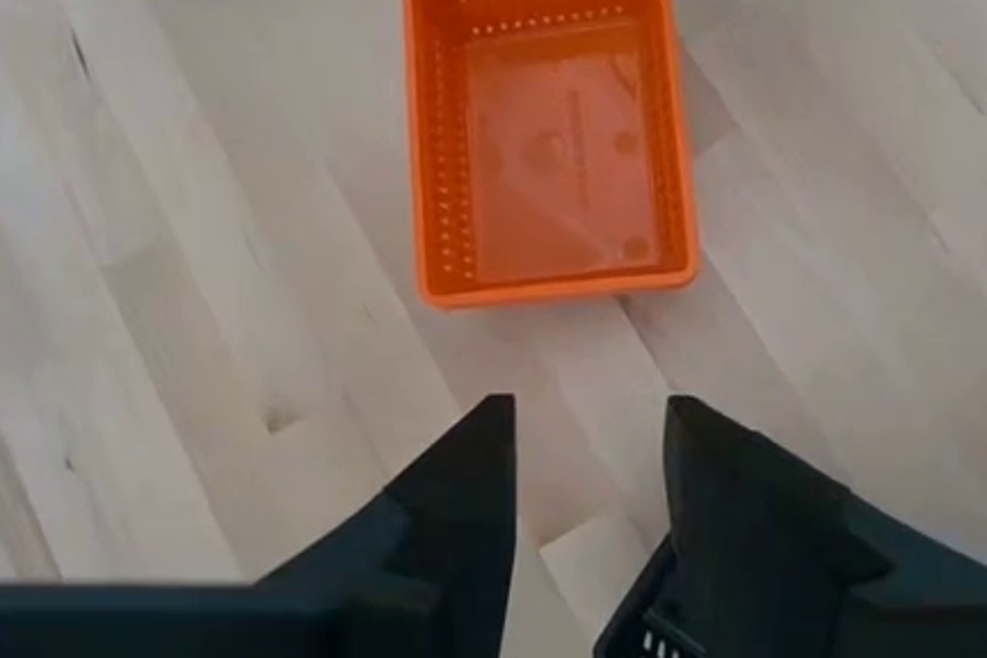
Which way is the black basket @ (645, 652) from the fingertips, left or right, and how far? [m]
right by 0.046 m
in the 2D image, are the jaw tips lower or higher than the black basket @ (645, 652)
higher
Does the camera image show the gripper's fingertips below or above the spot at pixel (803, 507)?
above
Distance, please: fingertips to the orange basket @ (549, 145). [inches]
10.3 in
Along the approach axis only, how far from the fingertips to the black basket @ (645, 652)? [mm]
155 mm
